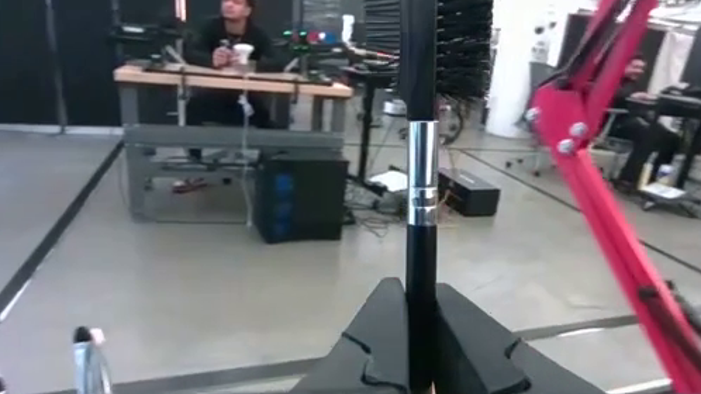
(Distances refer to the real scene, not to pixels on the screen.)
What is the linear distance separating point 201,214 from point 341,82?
1223 millimetres

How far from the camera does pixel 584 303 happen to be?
2.175 meters

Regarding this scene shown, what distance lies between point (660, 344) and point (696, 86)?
4.290 m

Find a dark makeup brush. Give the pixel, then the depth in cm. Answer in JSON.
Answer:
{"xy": [417, 62], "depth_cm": 8.8}

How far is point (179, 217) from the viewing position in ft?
8.936

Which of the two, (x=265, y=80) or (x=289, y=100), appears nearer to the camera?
(x=265, y=80)

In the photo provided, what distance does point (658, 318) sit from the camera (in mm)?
257

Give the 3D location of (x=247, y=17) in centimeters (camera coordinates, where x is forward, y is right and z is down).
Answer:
(308.2, -66.9, -116.6)

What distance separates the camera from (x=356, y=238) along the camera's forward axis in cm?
266.6

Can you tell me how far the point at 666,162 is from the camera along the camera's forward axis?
3879mm

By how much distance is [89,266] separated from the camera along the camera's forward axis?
2124 mm

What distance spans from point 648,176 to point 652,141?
313 millimetres

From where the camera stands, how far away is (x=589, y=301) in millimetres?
2194

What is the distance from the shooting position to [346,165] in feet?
8.139

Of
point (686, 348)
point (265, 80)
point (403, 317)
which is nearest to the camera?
point (403, 317)

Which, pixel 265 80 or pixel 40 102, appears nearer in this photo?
pixel 265 80

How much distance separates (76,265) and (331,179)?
4.137ft

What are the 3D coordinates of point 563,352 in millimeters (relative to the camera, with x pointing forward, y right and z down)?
(1790, 881, 643)

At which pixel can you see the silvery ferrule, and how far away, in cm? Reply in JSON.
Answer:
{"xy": [418, 176], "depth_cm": 9.3}
